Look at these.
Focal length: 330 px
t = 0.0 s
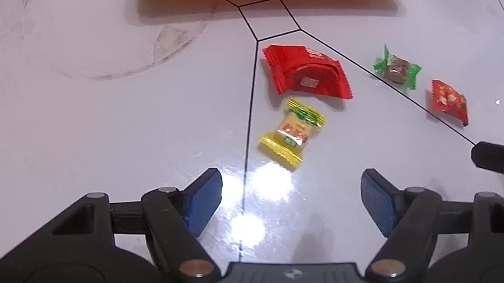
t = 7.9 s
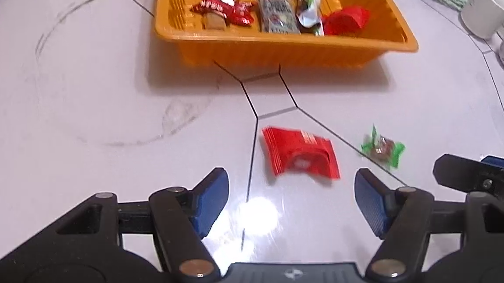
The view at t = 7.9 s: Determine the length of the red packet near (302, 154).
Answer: roughly 2.5 inches
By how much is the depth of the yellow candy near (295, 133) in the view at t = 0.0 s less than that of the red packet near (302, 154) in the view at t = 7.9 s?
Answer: 1.7 inches
